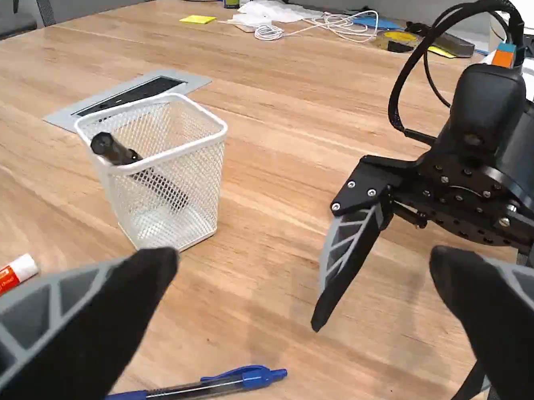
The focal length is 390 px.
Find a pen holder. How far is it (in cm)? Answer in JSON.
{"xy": [162, 197], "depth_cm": 28.2}
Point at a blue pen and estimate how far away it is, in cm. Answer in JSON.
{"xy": [251, 377], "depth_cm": 23.5}
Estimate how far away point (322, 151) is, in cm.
49.5
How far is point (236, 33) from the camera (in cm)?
95.6
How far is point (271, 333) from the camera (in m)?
0.274
